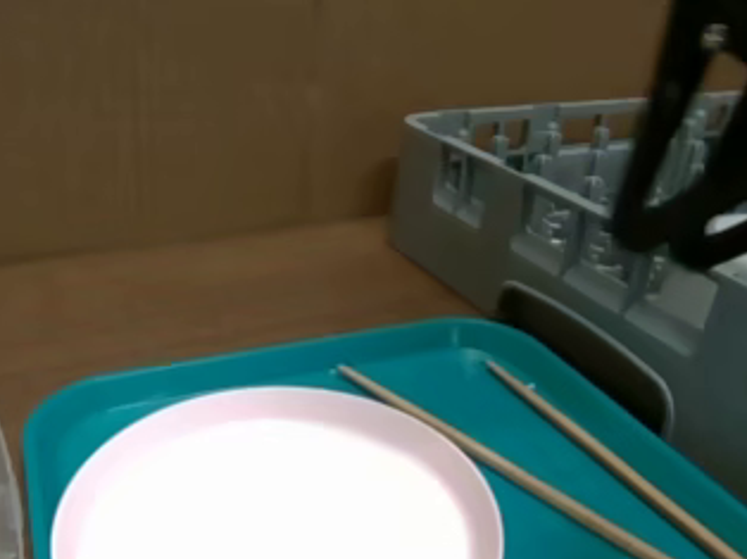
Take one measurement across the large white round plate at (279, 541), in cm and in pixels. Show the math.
Real size ≈ 18.1 cm
Edge pixels: (51, 551), (500, 551)
Apparent size = 500 − 51 = 449 px
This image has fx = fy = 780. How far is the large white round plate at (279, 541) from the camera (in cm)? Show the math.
Distance from the camera = focal length × real size ÷ apparent size = 780 × 18.1 ÷ 449 = 31.4 cm
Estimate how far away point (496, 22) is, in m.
0.67
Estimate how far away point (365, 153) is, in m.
0.67
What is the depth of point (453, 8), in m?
0.65
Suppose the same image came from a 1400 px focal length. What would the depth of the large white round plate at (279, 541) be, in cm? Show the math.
Distance from the camera = focal length × real size ÷ apparent size = 1400 × 18.1 ÷ 449 = 56.4 cm
